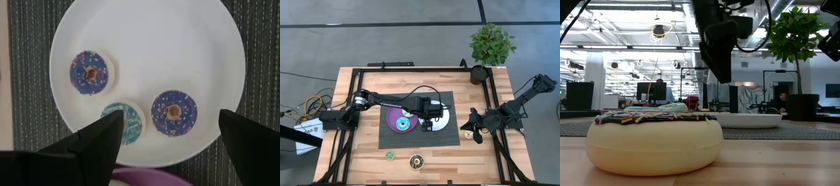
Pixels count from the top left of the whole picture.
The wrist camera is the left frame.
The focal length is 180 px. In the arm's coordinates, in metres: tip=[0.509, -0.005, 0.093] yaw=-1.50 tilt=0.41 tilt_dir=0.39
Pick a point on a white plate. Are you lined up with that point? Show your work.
White plate: at (211, 57)
Going straight down, the gripper lands at: (176, 109)
Gap right in the picture ≈ 0.036 m
Gap up in the picture ≈ 0.053 m
Picture right, in the arm's axes = (cos(yaw), sin(yaw)) = (cos(-1.50), sin(-1.50)) = (0.071, -0.997)
Picture up, in the arm's axes = (-sin(yaw), cos(yaw)) = (0.997, 0.071)
Move = gap right × picture right + gap up × picture up = 0.036 × (0.071, -0.997) + 0.053 × (0.997, 0.071) = (0.055, -0.032) m
Target = tip + move = (0.509, -0.005) + (0.055, -0.032) = (0.564, -0.037) m
Distance to move = √(0.055² + (-0.032)²) = 0.064 m
Lined up (within 0.02 m)? 0.064 ≥ 0.02, so no
